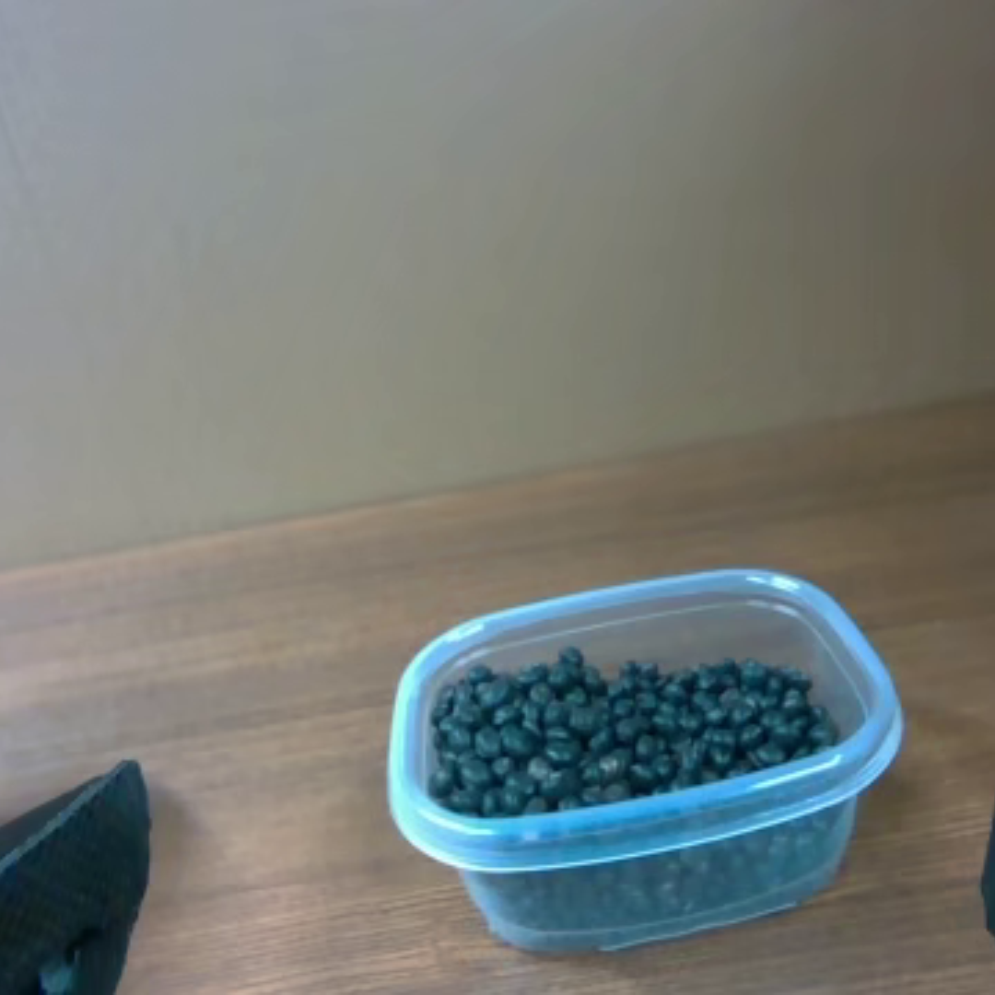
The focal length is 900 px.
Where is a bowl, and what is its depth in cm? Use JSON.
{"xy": [650, 869], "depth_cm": 26.0}
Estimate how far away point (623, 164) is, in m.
0.557
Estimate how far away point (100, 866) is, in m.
0.086
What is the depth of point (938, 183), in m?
0.587
